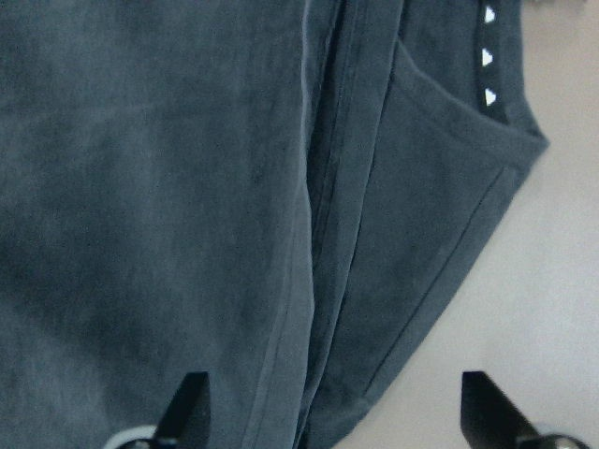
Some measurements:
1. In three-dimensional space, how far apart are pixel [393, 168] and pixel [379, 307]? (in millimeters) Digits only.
71
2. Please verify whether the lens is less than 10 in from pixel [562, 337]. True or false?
True
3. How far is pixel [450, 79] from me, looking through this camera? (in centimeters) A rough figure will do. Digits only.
23
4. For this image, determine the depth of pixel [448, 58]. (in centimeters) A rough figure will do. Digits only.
23
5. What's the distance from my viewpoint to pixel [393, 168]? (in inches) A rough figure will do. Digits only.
9
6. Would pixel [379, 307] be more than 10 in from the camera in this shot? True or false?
False
